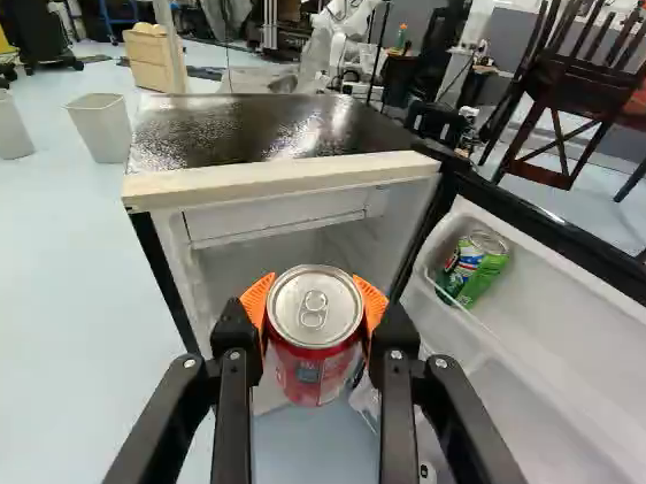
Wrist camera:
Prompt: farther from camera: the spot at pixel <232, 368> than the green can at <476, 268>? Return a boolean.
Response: False

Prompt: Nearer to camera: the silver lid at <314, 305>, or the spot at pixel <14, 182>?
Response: silver lid at <314, 305>

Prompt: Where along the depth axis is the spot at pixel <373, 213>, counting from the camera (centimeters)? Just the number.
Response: 57.6

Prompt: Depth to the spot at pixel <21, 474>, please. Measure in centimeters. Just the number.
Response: 64.6

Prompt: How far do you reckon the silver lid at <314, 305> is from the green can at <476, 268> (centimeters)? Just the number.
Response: 30.0

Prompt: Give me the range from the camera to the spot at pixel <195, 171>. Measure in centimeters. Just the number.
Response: 33.6

